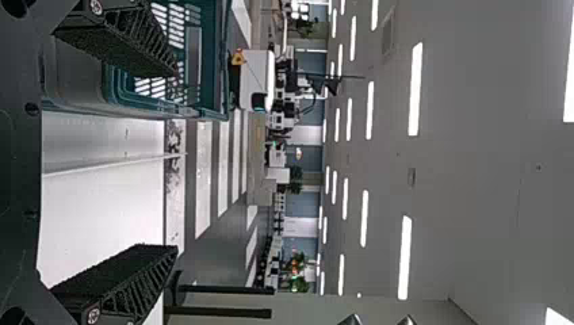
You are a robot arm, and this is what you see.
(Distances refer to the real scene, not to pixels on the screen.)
From the spot at x=559, y=115 to the spot at x=123, y=168 it is 8.0 feet.
The spot at x=340, y=179 lies at a distance from the spot at x=244, y=163 of about 14.9 feet.
The spot at x=559, y=115 has a depth from the camera of 6.1 feet.
